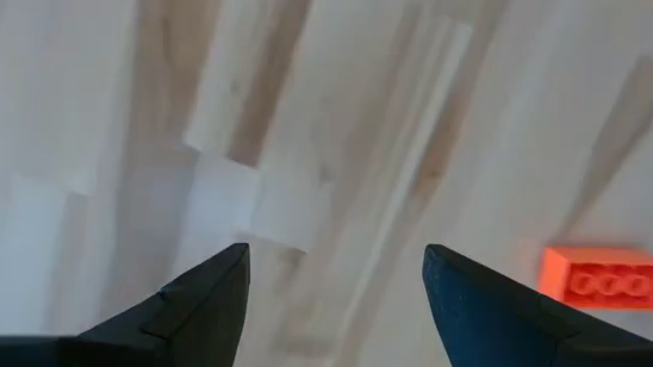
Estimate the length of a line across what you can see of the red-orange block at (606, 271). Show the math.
Real size ≈ 3.6 cm
Edge pixels: (605, 307), (607, 248)
Apparent size = sqrt((607 - 605)^2 + (307 - 248)^2) = 59 px
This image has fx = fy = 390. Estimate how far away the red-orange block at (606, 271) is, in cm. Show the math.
Distance = focal length * real size / apparent size = 390 * 3.6 / 59 = 23.8 cm
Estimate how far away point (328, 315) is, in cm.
25.1
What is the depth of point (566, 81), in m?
0.22
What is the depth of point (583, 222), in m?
0.24
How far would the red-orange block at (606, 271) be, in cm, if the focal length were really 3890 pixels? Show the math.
Distance = focal length * real size / apparent size = 3890 * 3.6 / 59 = 237.4 cm
